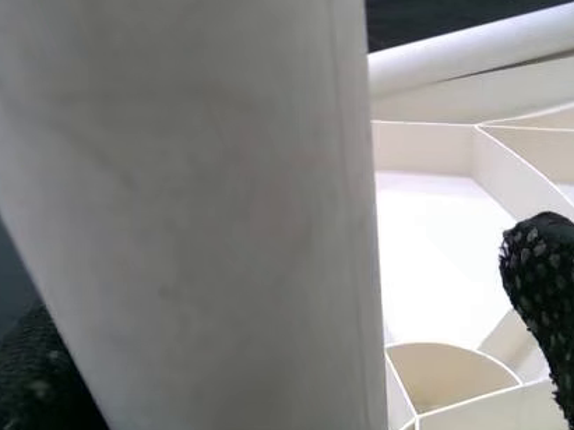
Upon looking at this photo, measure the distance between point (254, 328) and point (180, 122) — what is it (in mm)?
21

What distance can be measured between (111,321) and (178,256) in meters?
0.010

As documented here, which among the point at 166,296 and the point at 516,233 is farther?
the point at 516,233

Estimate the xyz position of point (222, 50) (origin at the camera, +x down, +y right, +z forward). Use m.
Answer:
(-0.013, -0.005, 0.043)

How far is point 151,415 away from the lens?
0.061 metres

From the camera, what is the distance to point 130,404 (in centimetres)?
6.2

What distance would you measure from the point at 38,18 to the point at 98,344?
0.032 metres

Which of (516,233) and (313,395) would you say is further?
(516,233)

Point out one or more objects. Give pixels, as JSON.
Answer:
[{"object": "leg", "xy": [165, 215]}]

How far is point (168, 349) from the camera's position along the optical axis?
55 mm

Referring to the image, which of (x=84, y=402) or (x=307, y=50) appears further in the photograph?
(x=84, y=402)

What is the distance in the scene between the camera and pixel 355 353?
0.062m

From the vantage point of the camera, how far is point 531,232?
92mm

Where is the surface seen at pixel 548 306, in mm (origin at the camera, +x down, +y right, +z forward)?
(14, 39, 85)

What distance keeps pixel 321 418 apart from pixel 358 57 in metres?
0.039

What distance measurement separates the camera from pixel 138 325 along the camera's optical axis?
0.054 meters

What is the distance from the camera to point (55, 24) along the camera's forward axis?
0.138ft

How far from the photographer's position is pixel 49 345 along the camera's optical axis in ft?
0.217
